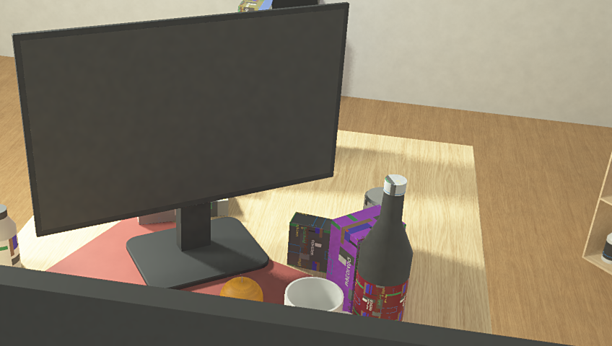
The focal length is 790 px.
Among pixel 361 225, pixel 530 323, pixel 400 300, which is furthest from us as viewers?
pixel 530 323

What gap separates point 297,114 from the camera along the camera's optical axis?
1356mm

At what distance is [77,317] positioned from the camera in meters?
0.52

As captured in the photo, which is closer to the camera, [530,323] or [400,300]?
[400,300]

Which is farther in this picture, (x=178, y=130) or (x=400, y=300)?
(x=178, y=130)

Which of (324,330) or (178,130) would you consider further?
(178,130)

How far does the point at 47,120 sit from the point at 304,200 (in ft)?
1.95

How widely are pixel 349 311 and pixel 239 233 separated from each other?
0.30 m

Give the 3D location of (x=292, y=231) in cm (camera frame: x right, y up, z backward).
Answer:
(-2.3, -10.1, -135.5)

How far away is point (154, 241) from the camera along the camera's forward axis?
4.626ft

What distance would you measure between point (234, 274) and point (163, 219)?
0.704ft

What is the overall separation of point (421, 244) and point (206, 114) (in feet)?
1.60

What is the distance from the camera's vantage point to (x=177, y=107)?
1240 mm

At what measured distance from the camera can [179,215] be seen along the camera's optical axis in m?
1.36

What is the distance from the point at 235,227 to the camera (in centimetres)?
146.6

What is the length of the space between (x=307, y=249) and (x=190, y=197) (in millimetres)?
220

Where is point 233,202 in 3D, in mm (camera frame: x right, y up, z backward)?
(-144, -59, -1563)

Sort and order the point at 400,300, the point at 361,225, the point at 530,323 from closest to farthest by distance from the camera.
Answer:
the point at 400,300 → the point at 361,225 → the point at 530,323

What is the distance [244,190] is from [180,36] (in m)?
0.32

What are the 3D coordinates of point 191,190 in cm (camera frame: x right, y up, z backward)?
(-19.2, -3.0, -132.5)

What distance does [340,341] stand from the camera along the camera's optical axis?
1.634 feet

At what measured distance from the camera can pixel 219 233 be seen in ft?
4.74

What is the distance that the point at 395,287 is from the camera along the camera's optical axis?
110.8cm
